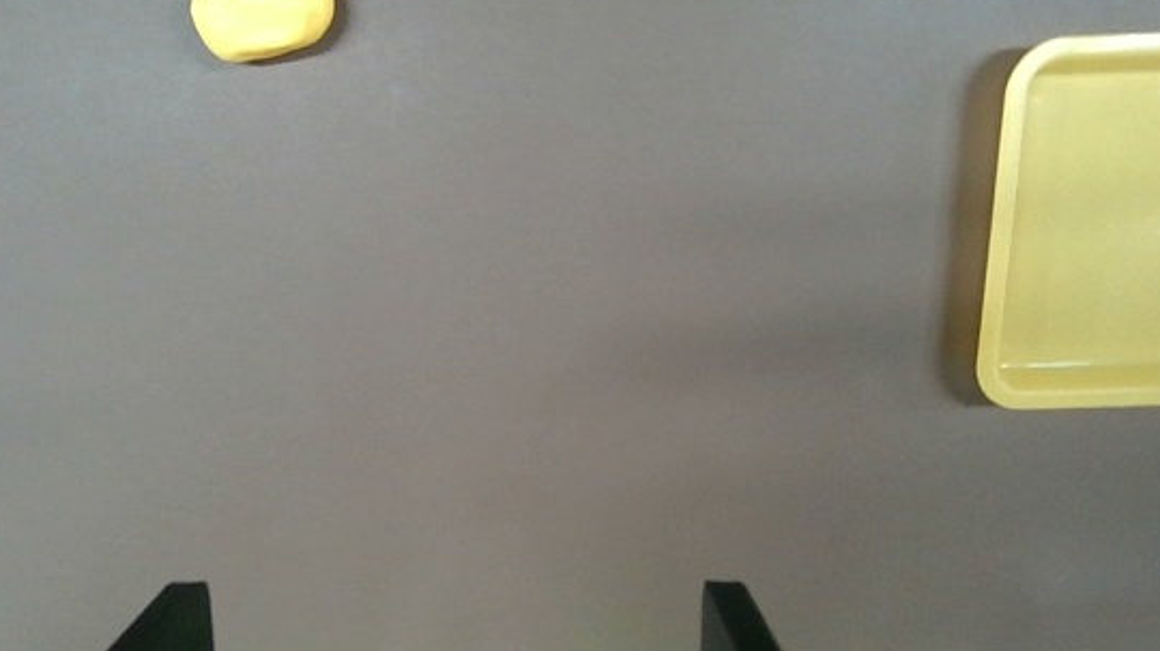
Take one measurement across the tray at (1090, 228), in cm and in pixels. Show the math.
Real size ≈ 26.2 cm
Edges: (1084, 37), (1084, 404)
Size in the image = 404 − 37 = 367 px
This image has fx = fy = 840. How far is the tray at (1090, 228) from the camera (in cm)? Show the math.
Depth = focal length × real size ÷ size in the image = 840 × 26.2 ÷ 367 = 60.0 cm
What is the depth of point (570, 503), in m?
0.658
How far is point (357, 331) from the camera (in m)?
0.632
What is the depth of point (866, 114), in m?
0.585
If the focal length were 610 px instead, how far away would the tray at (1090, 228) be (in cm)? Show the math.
Depth = focal length × real size ÷ size in the image = 610 × 26.2 ÷ 367 = 43.5 cm
